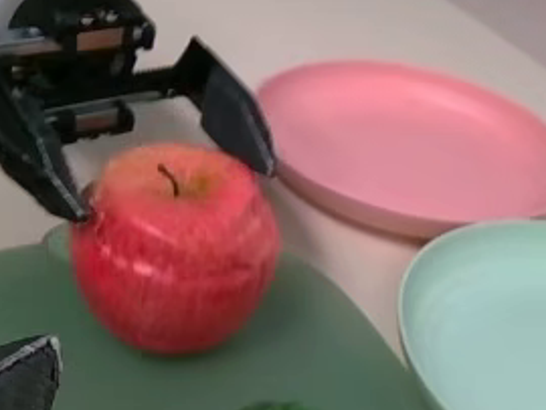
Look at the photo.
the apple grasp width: 2.7 inches
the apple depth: 10.9 inches
